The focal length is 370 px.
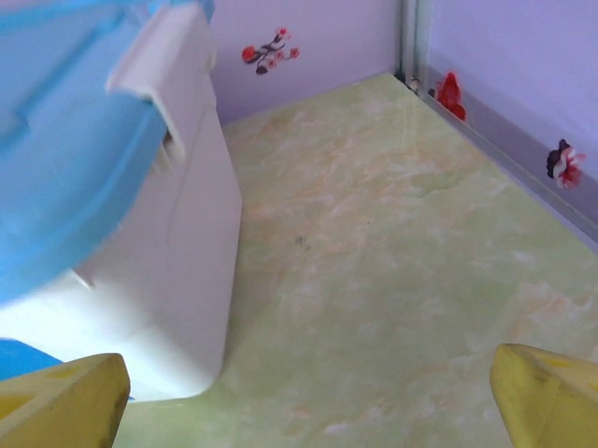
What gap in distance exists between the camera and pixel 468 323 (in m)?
0.23

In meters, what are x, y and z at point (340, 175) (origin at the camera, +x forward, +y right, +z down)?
(0.352, 0.038, -0.047)

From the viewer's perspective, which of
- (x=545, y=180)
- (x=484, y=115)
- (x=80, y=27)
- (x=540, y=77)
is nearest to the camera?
(x=80, y=27)

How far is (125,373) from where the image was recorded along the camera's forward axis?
0.09 meters

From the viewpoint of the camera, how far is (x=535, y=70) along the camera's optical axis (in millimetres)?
325

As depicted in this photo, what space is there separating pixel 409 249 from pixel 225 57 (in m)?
0.31

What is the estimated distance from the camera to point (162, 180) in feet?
0.55

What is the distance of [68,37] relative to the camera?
0.605 ft

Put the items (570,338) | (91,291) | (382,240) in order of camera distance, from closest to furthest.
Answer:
(91,291), (570,338), (382,240)

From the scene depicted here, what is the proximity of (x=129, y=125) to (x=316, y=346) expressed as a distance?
7.14 inches

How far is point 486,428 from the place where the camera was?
19.5 cm

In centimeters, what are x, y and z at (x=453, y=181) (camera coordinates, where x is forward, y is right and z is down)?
(32.2, 13.5, -3.8)

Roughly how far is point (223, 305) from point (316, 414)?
92 mm

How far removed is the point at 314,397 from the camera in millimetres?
221

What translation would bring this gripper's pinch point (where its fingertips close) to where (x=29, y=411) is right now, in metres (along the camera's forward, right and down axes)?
(-0.028, -0.051, -0.003)

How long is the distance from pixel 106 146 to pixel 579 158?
36.8 centimetres

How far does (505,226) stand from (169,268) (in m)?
0.25

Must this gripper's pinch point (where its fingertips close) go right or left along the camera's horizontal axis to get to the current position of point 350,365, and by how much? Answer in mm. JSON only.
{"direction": "right", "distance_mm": 30}

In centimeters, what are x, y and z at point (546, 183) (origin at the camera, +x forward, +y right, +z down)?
(35.6, 24.2, -4.1)

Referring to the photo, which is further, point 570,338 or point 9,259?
point 570,338

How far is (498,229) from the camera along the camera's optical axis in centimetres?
28.0

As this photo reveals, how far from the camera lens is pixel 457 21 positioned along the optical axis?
0.40 meters

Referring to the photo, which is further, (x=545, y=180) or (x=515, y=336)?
(x=545, y=180)

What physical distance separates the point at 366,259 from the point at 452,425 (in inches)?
4.82

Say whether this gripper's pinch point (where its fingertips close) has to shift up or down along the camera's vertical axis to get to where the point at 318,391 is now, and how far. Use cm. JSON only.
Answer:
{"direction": "down", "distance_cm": 6.6}

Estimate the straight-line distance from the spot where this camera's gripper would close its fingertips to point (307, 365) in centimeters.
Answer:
15.3
